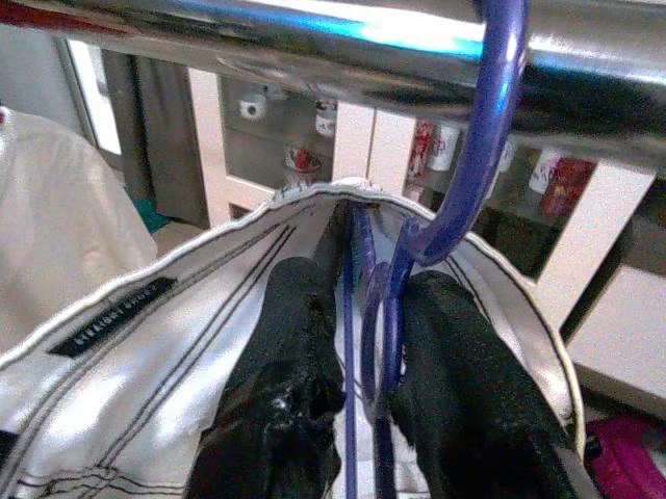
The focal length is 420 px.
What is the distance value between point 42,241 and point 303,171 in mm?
506

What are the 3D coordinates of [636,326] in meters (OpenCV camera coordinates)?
(0.458, 0.123, 0.636)

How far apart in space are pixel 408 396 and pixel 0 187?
39.3 cm

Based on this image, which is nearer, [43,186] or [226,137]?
[43,186]

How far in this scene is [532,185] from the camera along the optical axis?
0.675m

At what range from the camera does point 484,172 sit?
6.7 cm

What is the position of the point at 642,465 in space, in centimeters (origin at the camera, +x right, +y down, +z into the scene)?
(55.6, 39.5, 76.2)

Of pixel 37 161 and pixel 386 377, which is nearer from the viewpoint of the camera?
pixel 386 377

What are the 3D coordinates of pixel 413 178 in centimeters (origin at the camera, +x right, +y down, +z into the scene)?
(13.3, -11.2, 70.2)

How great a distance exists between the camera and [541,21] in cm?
6.5

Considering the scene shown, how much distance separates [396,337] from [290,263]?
2.6cm

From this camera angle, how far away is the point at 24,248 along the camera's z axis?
37.1 centimetres

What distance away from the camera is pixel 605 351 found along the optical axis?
683mm

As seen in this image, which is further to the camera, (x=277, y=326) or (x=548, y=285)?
(x=548, y=285)

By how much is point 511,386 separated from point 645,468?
0.957 metres

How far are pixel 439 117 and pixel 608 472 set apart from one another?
96.7 cm

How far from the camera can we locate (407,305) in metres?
0.083

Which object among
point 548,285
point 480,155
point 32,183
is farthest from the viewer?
point 548,285

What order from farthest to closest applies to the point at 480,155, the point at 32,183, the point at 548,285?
the point at 548,285, the point at 32,183, the point at 480,155

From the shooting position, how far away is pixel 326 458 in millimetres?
63

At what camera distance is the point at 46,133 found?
1.306 ft

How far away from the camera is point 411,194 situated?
71.6 centimetres
